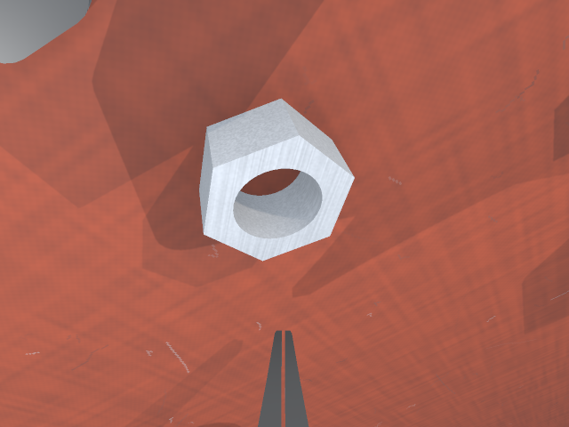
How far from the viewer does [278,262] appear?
128 millimetres

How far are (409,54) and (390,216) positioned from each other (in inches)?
2.07

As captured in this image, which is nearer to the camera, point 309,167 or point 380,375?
point 309,167

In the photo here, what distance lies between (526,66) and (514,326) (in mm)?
158

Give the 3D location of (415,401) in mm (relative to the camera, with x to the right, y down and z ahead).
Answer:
(86, 123, 252)

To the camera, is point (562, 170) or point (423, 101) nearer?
point (423, 101)

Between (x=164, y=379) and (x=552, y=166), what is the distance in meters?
0.17

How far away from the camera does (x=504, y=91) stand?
0.10 meters

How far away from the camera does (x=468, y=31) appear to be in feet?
0.29

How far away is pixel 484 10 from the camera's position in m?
0.09

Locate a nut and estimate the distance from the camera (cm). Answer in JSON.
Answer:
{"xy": [284, 209], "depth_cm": 10.2}

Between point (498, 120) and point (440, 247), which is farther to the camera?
point (440, 247)

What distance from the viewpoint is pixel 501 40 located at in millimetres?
92

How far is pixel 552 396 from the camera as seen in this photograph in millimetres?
320

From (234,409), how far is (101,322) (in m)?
0.10

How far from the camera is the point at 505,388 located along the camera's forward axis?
276mm

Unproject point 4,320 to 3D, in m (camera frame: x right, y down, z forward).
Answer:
(-0.085, 0.033, 0.118)

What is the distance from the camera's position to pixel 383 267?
0.470ft
